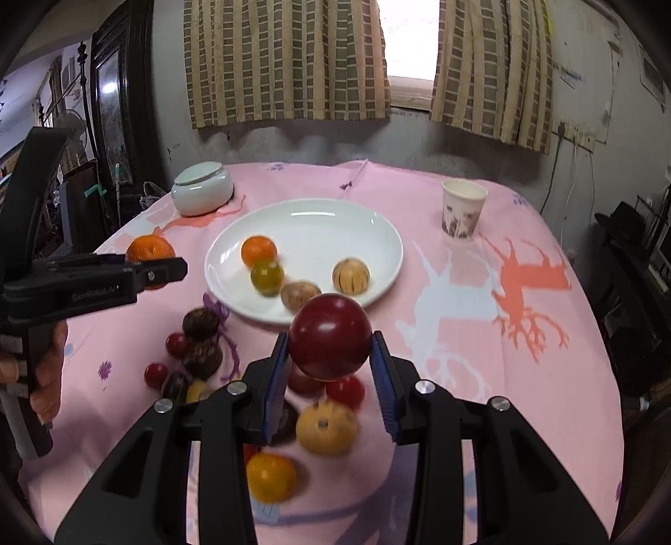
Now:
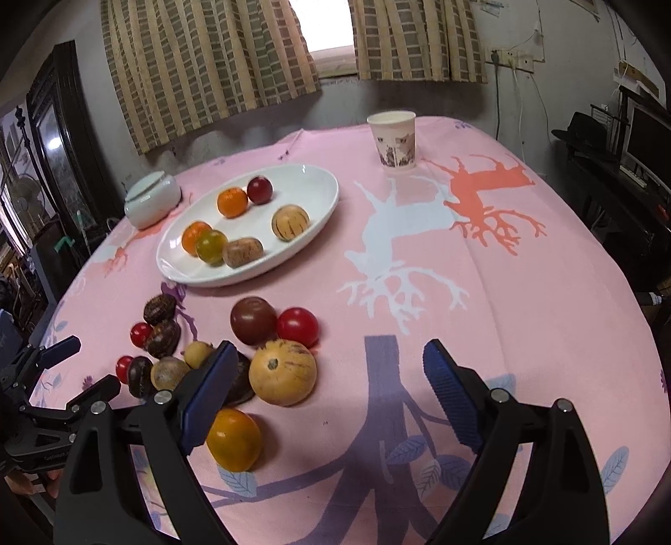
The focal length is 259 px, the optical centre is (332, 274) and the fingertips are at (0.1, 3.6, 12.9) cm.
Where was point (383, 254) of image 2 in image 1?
[430, 333]
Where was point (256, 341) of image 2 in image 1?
[305, 394]
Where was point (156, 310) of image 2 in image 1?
[199, 327]
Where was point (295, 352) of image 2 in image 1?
[345, 420]
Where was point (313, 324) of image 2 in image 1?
[361, 393]
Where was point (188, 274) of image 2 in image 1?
[235, 295]
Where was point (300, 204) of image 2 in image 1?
[365, 260]
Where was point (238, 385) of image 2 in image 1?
[283, 432]
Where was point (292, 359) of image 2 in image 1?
[341, 425]
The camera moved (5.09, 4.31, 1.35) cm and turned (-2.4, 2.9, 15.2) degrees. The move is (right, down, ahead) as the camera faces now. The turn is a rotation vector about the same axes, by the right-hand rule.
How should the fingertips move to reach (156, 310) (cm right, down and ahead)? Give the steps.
In image 1: (199, 327)
Lens distortion: too large to triangulate
Depth by eye ≈ 22.4 cm
Right of the camera ≈ -18.4 cm
Down from the camera ≈ 3.9 cm
Offset = (right, down, depth) - fingertips = (-18.4, 3.9, 22.4) - (0.1, 3.6, 12.9) = (-18.5, 0.3, 9.5) cm
Would closing now pinch that exact spot? no
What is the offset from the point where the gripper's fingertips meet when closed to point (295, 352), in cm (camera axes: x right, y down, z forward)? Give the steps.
In image 1: (345, 420)
Lens distortion: too large to triangulate
Depth by eye ≈ 15.8 cm
Right of the camera ≈ -2.4 cm
Down from the camera ≈ 5.0 cm
Offset = (right, down, depth) - fingertips = (-2.4, 5.0, 15.8) - (0.1, 3.6, 12.9) = (-2.5, 1.4, 2.9) cm
Would closing now pinch that exact spot? no
